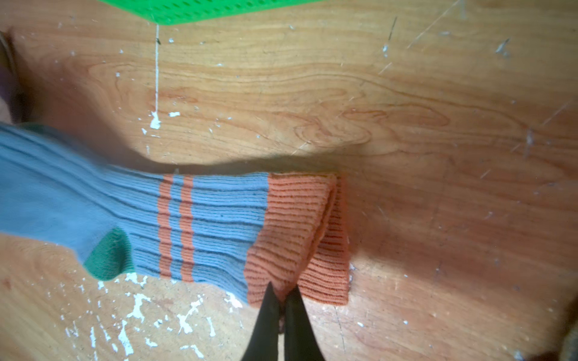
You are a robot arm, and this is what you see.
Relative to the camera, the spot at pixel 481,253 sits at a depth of 10 cm.
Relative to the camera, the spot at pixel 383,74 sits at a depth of 11 cm.
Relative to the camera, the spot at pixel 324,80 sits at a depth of 12 cm.
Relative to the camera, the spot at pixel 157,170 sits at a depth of 17 cm.
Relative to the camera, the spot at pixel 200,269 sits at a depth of 15 cm.
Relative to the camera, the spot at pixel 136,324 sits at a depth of 19 cm.
